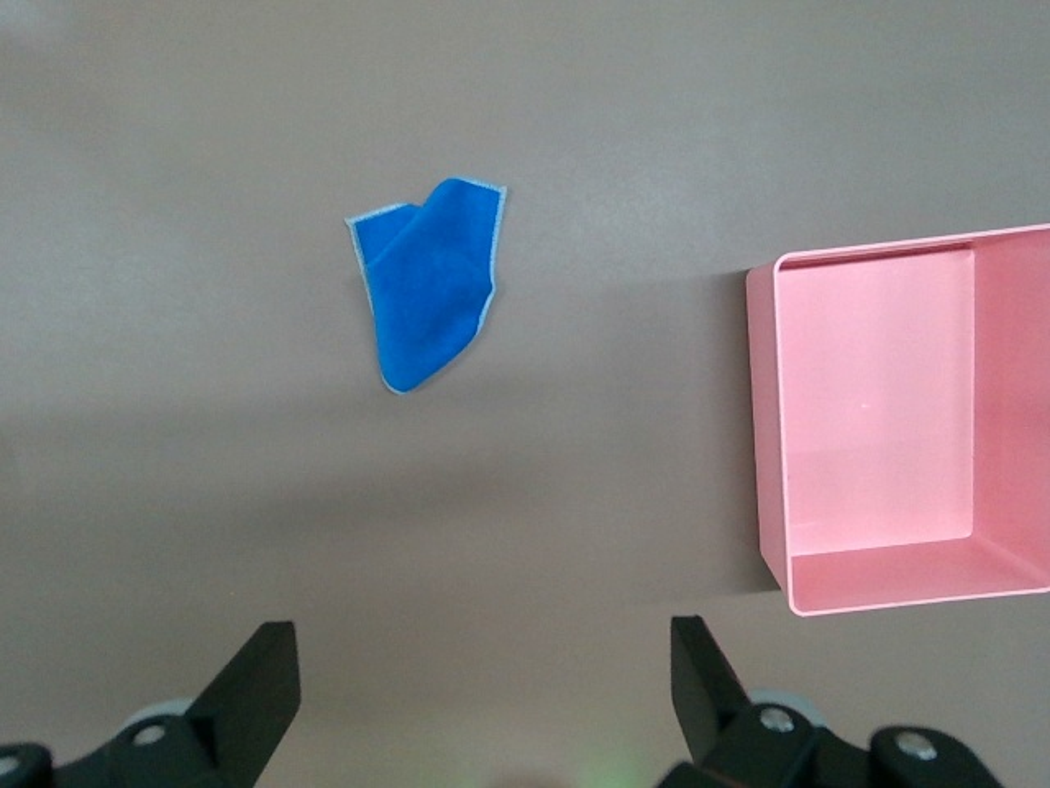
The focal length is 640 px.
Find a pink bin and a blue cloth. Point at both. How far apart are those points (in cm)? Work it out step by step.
Pink bin: at (903, 353), depth ≈ 63.1 cm
Blue cloth: at (424, 255), depth ≈ 61.5 cm
Difference in the image plane ≈ 48.5 cm
Depth difference = 63.1 − 61.5 = 1.6 cm
Distance = √(difference in the image plane² + depth difference²) = √(48.5² + 1.6²) = 48.5 cm
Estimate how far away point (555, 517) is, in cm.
66.5
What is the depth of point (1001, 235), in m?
0.53
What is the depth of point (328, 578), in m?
0.68
